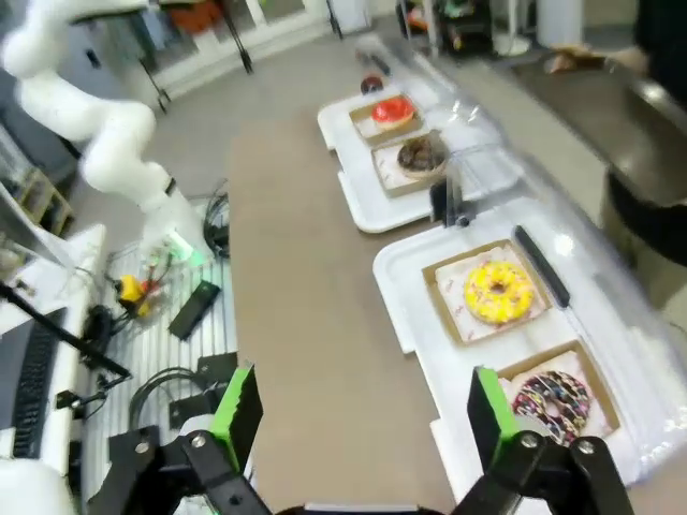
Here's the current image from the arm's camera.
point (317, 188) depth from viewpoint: 77.2 cm
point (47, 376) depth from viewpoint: 75.5 cm
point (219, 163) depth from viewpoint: 268.7 cm
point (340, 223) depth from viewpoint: 69.5 cm
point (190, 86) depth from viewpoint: 394.0 cm
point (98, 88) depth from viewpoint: 321.6 cm
